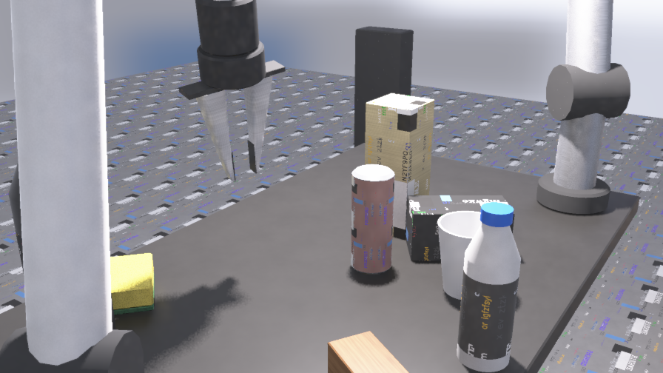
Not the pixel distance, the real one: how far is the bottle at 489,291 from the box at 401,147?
approx. 0.314 m

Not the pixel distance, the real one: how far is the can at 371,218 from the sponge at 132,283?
approx. 0.293 m

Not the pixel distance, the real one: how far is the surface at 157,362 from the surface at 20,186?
approx. 0.384 m

